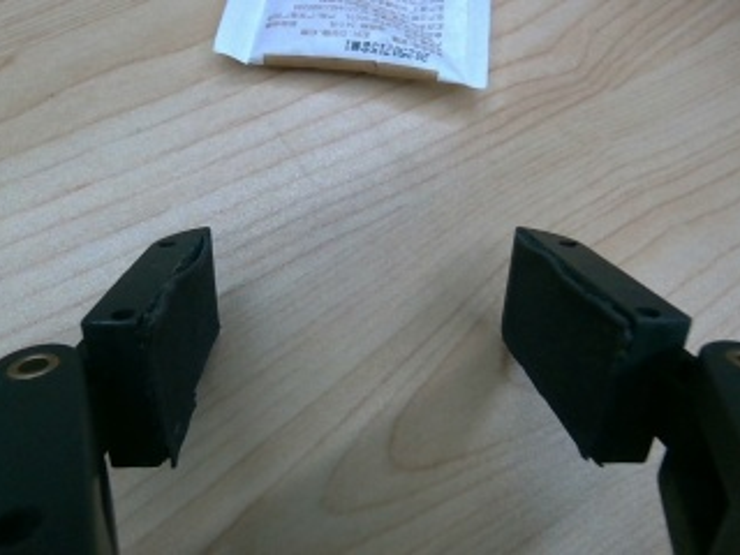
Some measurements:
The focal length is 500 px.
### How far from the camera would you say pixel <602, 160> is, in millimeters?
Roughly 130 mm.

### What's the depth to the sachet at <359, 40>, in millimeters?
Roughly 124 mm.

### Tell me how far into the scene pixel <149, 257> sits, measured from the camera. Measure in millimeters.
Roughly 80 mm.

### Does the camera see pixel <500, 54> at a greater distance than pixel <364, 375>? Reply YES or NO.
YES.

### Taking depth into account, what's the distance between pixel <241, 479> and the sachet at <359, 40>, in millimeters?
Roughly 104 mm.

